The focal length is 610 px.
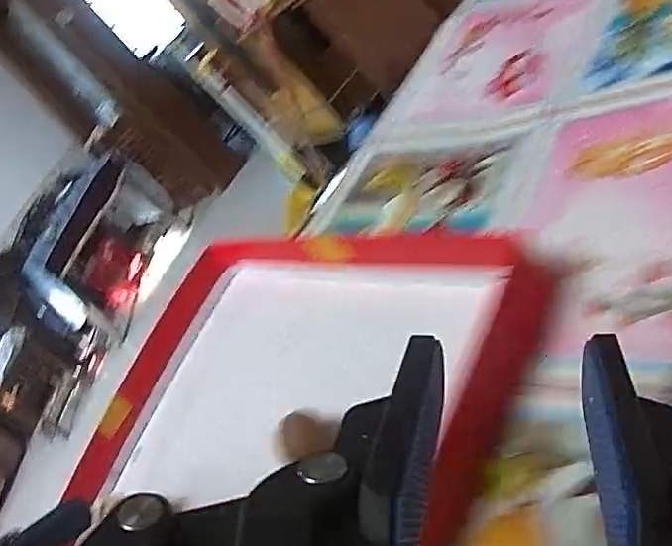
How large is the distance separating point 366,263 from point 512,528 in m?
0.153

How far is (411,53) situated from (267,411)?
150.0 cm

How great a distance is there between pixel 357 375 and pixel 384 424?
0.169 meters

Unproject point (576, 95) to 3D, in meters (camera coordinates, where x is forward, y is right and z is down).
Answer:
(0.287, 0.122, -0.092)

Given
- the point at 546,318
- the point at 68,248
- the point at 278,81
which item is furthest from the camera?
the point at 68,248

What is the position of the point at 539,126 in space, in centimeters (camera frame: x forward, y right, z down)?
(29.5, 10.3, -7.6)

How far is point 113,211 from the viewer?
419.9 centimetres

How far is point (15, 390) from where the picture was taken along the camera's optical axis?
11.118 ft

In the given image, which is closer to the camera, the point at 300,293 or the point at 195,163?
the point at 300,293

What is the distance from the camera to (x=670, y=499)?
66mm

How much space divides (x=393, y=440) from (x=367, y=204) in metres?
0.284

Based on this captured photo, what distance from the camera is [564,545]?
0.508 ft

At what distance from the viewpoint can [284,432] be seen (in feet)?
0.781

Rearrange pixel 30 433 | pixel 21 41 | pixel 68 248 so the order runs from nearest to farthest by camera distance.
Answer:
pixel 68 248 < pixel 30 433 < pixel 21 41

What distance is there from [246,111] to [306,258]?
2225 mm

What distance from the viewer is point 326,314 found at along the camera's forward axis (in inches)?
12.16

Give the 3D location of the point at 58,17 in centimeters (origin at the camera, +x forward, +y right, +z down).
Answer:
(325.9, -180.5, -144.7)

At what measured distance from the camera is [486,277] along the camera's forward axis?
23.9cm

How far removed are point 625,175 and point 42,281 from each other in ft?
11.740

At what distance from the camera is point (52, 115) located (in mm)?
4657

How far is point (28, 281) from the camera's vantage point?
3.297 metres

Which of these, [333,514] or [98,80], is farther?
[98,80]
